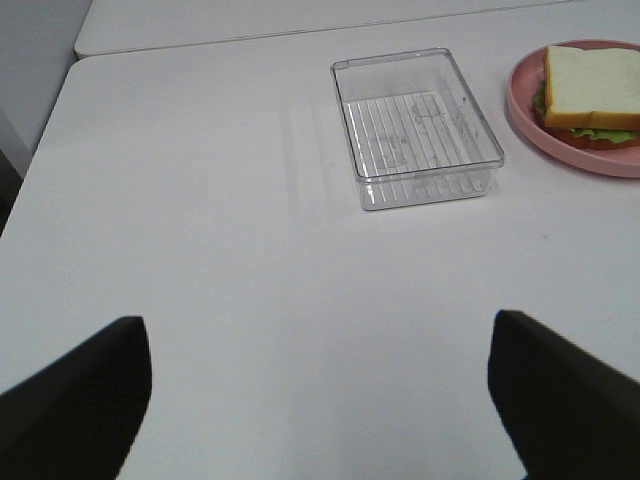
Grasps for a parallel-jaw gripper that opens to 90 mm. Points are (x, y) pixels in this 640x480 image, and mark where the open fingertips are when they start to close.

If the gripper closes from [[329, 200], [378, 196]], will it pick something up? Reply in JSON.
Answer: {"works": false, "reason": "finger_hits_object"}

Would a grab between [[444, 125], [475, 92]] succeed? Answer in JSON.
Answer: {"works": true}

